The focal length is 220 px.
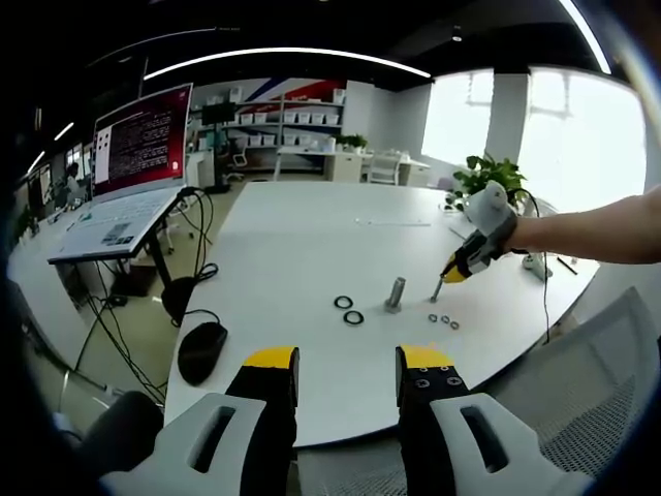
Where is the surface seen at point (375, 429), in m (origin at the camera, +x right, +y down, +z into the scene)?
(0.039, 0.213, 0.202)

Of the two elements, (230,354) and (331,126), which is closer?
(230,354)

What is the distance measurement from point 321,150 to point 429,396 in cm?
345.7

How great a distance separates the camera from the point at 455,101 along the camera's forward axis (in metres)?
2.531

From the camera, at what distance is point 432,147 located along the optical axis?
339.1 centimetres

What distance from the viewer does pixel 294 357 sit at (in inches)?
3.71

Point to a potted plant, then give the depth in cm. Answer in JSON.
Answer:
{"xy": [486, 174], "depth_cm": 87.3}

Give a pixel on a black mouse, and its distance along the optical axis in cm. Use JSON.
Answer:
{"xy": [203, 350], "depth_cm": 23.8}

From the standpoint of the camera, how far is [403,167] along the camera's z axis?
3.351 meters

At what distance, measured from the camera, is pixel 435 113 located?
3.111 meters

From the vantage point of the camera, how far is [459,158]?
9.018 ft

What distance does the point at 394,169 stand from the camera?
3.290 meters

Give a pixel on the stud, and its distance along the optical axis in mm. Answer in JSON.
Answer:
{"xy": [394, 293], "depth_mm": 380}

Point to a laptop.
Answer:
[128, 176]

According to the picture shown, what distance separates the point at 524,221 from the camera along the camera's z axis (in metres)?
0.256

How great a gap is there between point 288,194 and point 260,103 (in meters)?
4.824

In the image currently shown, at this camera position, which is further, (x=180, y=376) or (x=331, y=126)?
(x=331, y=126)

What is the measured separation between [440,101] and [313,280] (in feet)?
13.356

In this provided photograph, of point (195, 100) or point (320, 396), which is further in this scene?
point (195, 100)

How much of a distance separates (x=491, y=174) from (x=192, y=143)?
4.750m

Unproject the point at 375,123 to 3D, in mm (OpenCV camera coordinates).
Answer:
(810, -3276, 4805)
